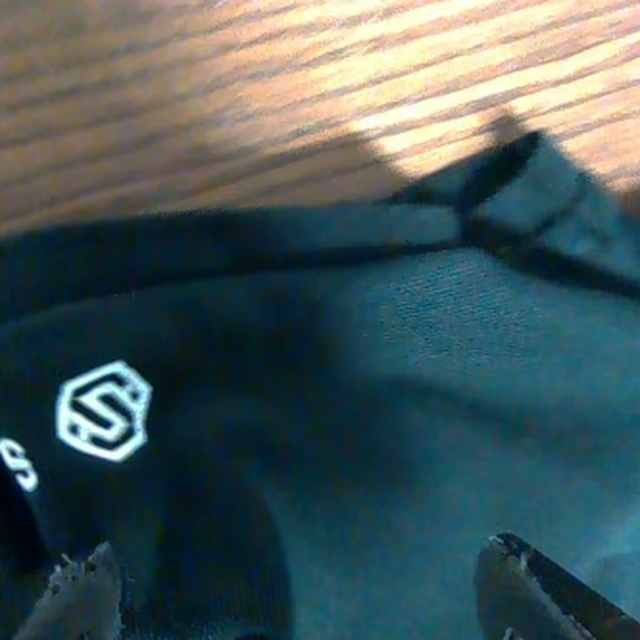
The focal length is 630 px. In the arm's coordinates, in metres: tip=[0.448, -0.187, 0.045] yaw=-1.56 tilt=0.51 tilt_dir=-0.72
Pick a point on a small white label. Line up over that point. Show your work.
Small white label: at (12, 444)
Going straight down, the gripper lands at: (219, 477)
Error right in the image ≈ -0.041 m
Error up in the image ≈ 0.016 m
Image right, in the arm's axes = (cos(yaw), sin(yaw)) = (cos(-1.56), sin(-1.56)) = (0.011, -1.000)
Image up, in the arm's axes = (-sin(yaw), cos(yaw)) = (1.000, 0.011)
Move = error right * image right + error up * image up = -0.041 * (0.011, -1.000) + 0.016 * (1.000, 0.011) = (0.016, 0.041) m
Target = tip + move = (0.448, -0.187) + (0.016, 0.041) = (0.464, -0.146) m
Length of the move = sqrt(0.016^2 + 0.041^2) = 0.044 m
Lined up to begin with (within 0.02 m)? 0.044 >= 0.02, so no
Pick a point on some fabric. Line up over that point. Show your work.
Fabric: at (281, 394)
Going straight down, the gripper lands at: (219, 477)
Error right in the image ≈ 0.008 m
Error up in the image ≈ 0.022 m
Image right, in the arm's axes = (cos(yaw), sin(yaw)) = (cos(-1.56), sin(-1.56)) = (0.011, -1.000)
Image up, in the arm's axes = (-sin(yaw), cos(yaw)) = (1.000, 0.011)
Move = error right * image right + error up * image up = 0.008 * (0.011, -1.000) + 0.022 * (1.000, 0.011) = (0.022, -0.008) m
Target = tip + move = (0.448, -0.187) + (0.022, -0.008) = (0.470, -0.195) m
Length of the move = sqrt(0.022^2 + (-0.008)^2) = 0.023 m
Lined up to begin with (within 0.02 m)? 0.023 >= 0.02, so no
